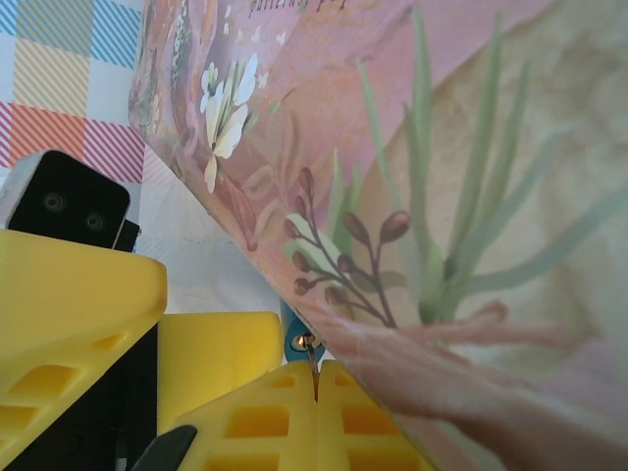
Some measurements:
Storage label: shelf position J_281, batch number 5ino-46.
Which is nearer to the camera, would you say: the spot at (49, 403) or the spot at (207, 328)? Answer: the spot at (49, 403)
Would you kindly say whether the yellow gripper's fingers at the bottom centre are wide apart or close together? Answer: The yellow fingers are close together.
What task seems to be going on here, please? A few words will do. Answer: Gripping a small metal-tipped object
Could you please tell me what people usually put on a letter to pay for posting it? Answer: A postage stamp
From the camera, how far is the spot at (222, 346)? Answer: 13.6 centimetres
Find the depth of the point at (314, 362). Answer: 8.9 centimetres
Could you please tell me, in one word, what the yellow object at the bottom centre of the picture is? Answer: Gripper
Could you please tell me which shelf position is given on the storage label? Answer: The shelf position given is J_281.
